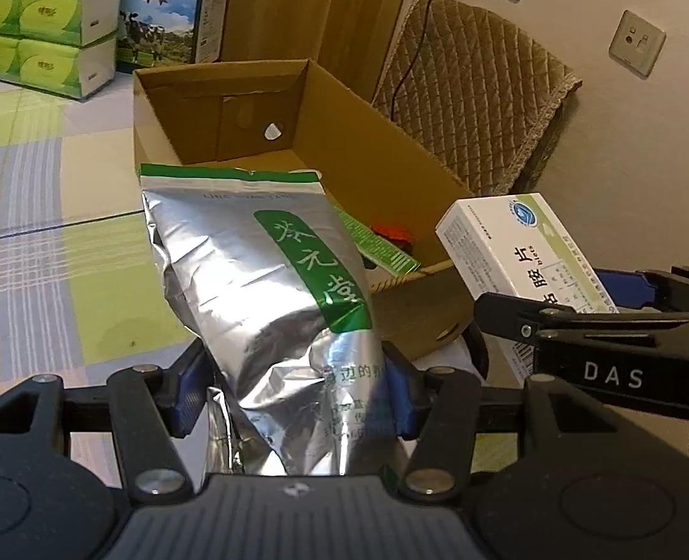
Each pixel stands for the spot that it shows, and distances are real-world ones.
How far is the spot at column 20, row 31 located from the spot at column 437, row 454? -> About 74.8 centimetres, straight-line.
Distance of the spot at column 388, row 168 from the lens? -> 45.0 centimetres, roughly.
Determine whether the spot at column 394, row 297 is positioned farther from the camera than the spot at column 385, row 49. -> No.
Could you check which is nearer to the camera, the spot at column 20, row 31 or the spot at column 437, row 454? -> I'd say the spot at column 437, row 454.
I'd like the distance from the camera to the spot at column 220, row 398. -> That's 12.9 centimetres.
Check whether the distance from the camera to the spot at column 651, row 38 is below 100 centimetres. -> Yes.
